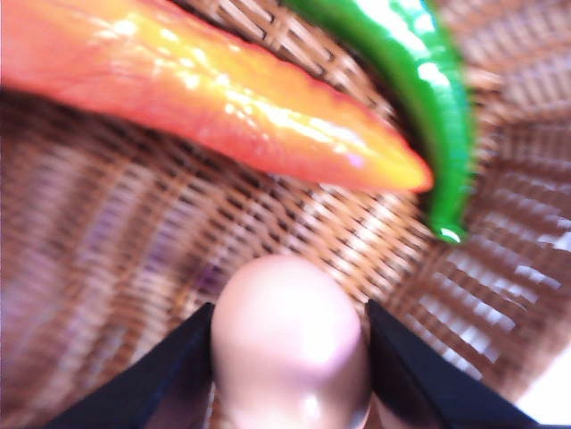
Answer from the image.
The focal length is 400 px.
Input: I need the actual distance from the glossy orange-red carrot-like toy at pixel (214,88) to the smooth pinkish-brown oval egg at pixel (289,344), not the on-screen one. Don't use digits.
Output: Three inches.
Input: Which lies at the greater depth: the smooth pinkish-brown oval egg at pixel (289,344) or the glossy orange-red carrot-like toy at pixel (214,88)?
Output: The glossy orange-red carrot-like toy.
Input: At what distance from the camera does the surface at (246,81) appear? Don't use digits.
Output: Four inches.
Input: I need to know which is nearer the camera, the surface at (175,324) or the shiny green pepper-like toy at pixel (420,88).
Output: The shiny green pepper-like toy at pixel (420,88).
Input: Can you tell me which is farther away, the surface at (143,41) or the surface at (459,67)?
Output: The surface at (459,67).
